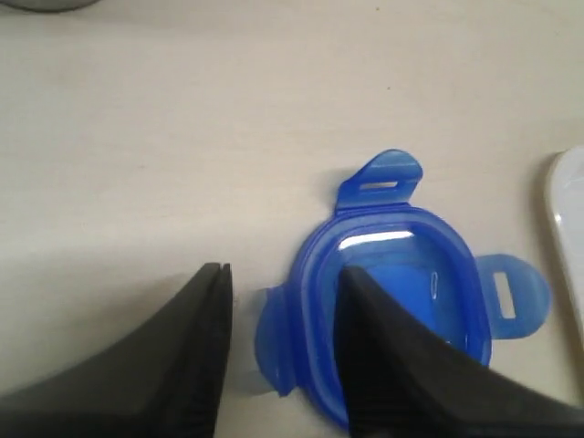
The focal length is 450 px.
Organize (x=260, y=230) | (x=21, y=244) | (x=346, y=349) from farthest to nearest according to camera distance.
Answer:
(x=260, y=230), (x=21, y=244), (x=346, y=349)

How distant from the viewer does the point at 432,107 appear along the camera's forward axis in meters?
0.212

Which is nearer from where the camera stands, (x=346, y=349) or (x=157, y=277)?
(x=346, y=349)

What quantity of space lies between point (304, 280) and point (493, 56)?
0.529 ft

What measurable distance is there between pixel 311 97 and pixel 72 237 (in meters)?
0.106

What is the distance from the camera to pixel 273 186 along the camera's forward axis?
0.574ft

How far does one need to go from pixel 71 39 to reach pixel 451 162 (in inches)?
6.47

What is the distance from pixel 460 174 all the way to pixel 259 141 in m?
0.097

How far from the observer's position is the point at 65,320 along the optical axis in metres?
0.141

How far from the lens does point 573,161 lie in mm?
231

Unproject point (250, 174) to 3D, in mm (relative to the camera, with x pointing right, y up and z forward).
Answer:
(-15, 9, 173)

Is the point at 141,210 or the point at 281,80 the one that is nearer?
the point at 141,210

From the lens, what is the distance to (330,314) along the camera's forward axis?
0.532 feet

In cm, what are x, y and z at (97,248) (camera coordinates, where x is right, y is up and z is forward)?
(-6.4, -1.6, 14.9)

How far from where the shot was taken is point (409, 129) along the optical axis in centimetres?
20.4

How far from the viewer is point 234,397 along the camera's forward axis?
15.3cm

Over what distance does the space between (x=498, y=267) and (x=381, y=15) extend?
12.7 centimetres

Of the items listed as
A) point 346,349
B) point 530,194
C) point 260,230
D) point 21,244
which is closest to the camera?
point 346,349

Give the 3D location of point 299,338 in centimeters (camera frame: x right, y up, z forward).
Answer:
(0.3, -4.9, 15.6)

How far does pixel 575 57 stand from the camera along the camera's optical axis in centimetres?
25.8

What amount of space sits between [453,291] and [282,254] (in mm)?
71

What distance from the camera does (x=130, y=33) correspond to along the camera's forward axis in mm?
170

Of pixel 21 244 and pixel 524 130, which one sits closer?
pixel 21 244
